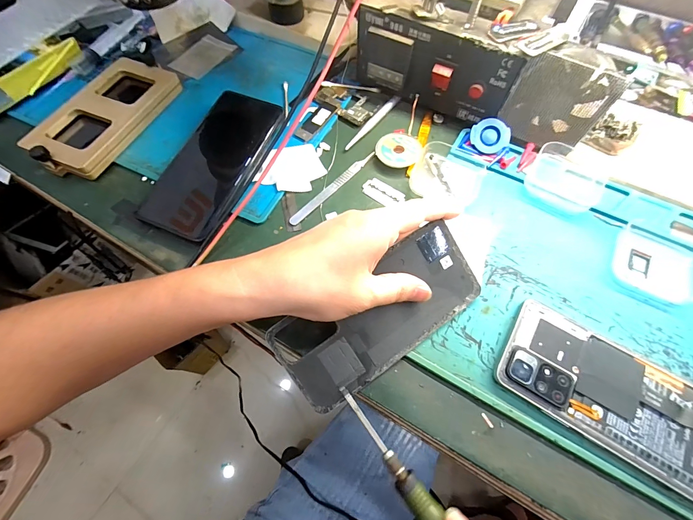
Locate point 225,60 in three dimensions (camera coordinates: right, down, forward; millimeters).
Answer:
(-150, -247, 385)

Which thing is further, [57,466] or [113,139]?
[57,466]

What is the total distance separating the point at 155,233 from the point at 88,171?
0.09m

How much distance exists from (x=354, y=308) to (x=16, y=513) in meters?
1.19

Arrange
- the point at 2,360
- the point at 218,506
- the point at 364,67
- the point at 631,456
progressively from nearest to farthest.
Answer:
1. the point at 2,360
2. the point at 631,456
3. the point at 364,67
4. the point at 218,506

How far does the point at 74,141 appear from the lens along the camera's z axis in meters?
0.33

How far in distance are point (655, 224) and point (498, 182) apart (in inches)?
5.48

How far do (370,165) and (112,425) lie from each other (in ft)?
3.44

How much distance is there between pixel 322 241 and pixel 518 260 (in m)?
0.18

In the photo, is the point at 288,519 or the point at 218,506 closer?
the point at 288,519

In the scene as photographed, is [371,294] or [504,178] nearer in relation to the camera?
[371,294]

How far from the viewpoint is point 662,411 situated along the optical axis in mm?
208

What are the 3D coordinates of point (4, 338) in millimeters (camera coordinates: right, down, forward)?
(-188, 43, 171)

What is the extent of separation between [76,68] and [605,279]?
59.6cm

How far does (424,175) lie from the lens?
307mm

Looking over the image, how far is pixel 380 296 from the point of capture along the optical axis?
0.21m

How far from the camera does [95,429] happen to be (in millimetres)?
873

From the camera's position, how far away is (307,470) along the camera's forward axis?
0.40 meters

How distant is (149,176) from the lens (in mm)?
312

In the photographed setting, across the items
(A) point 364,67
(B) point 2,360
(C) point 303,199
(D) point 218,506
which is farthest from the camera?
(D) point 218,506

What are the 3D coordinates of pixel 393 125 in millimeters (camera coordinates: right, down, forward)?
(52, -149, 342)

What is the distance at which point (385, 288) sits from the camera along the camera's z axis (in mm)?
211

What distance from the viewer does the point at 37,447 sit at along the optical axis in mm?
835
